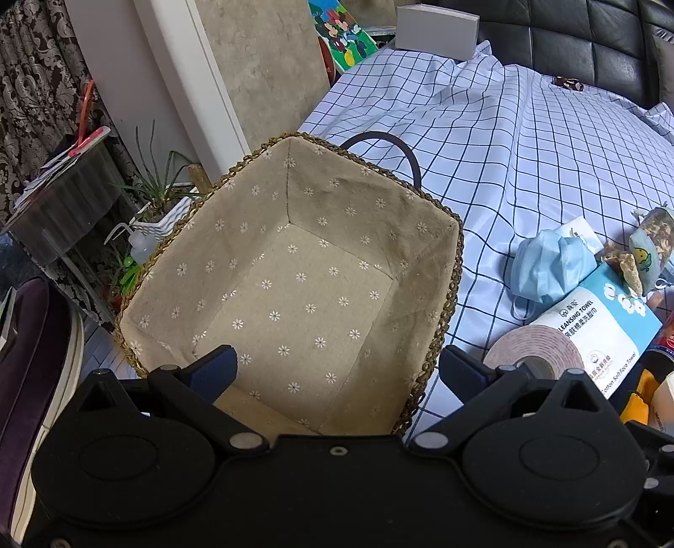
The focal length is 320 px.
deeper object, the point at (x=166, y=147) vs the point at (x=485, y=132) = The point at (x=166, y=147)
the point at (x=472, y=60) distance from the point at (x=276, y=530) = 82.2 cm
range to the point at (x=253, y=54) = 45.9 cm
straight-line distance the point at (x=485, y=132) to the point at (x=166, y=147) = 57.4 cm
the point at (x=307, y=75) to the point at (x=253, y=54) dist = 17.1 cm
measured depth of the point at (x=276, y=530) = 3.6 cm
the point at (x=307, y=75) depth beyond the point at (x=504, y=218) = 27.6 cm
